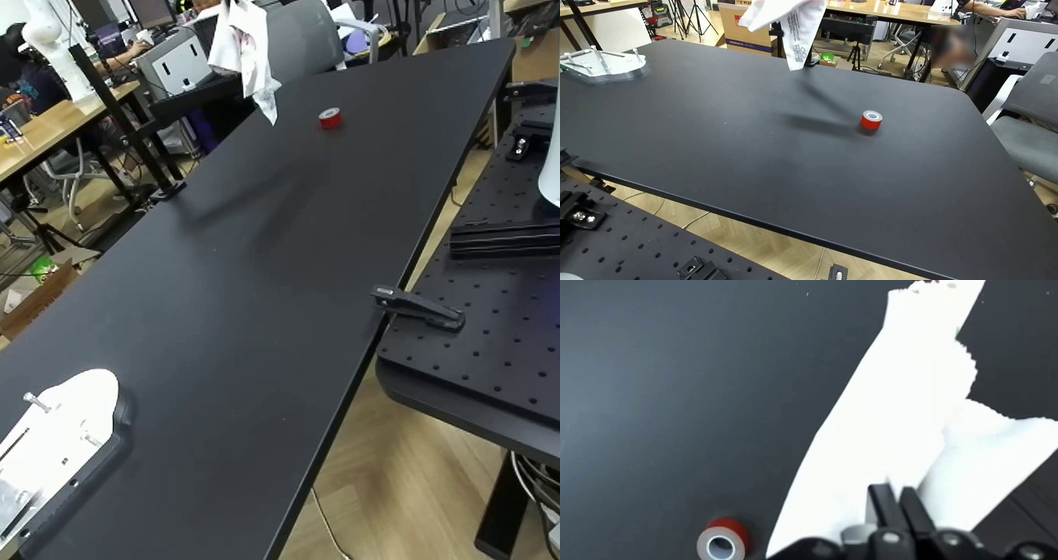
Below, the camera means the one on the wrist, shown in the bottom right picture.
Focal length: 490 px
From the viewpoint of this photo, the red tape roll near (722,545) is 53 centimetres away.
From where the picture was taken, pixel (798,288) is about 47 centimetres away.
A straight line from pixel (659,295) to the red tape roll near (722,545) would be 26 centimetres long.
